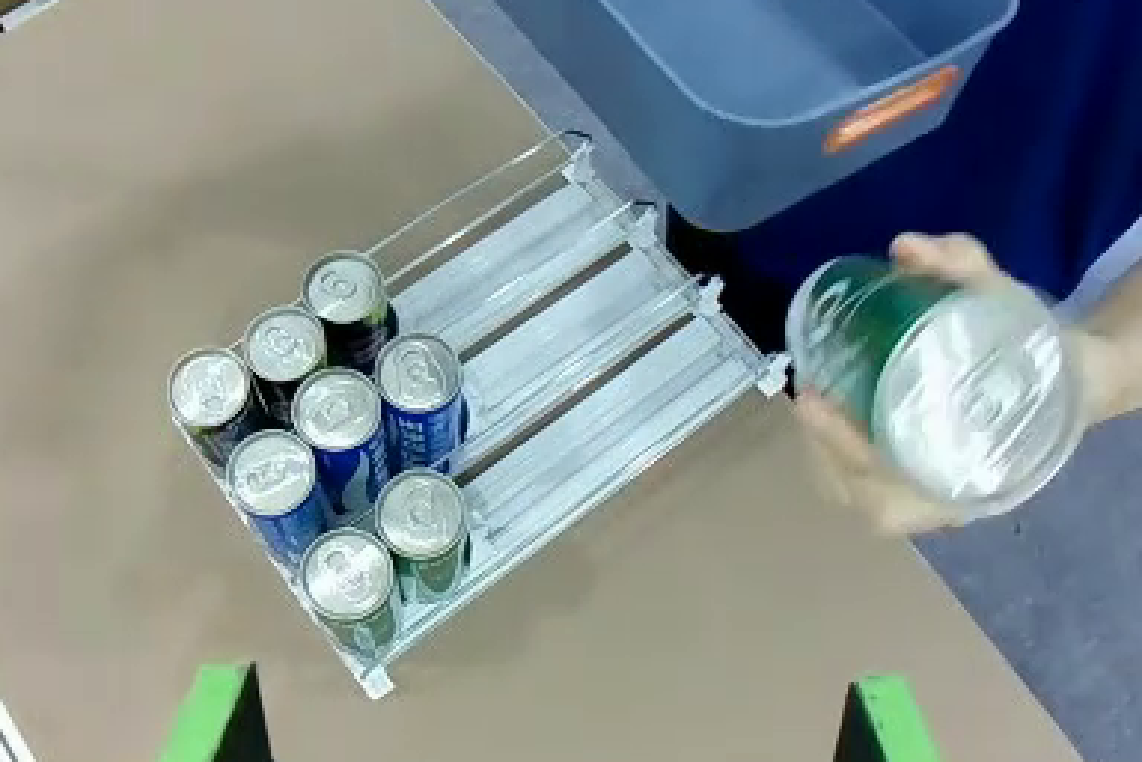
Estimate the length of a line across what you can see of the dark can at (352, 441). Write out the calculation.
True size ≈ 4.2 cm
Endpoints: (314, 448), (384, 436)
Size in the image = sqrt((384 - 314)^2 + (448 - 436)^2) = 71 px
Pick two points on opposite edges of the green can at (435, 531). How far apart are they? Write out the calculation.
True size ≈ 4.5 cm
Endpoints: (391, 549), (466, 519)
Size in the image = sqrt((466 - 391)^2 + (549 - 519)^2) = 81 px
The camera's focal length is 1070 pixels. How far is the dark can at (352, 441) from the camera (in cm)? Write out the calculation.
Depth = focal length * true size / size in the image = 1070 * 4.2 / 71 = 63.3 cm
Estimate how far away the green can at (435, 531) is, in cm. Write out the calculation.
Depth = focal length * true size / size in the image = 1070 * 4.5 / 81 = 59.4 cm
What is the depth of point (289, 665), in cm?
69.2
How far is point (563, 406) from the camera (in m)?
0.773
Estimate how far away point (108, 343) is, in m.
0.771
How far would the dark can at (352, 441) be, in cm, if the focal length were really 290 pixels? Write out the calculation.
Depth = focal length * true size / size in the image = 290 * 4.2 / 71 = 17.2 cm
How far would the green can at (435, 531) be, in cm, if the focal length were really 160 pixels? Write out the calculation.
Depth = focal length * true size / size in the image = 160 * 4.5 / 81 = 8.9 cm
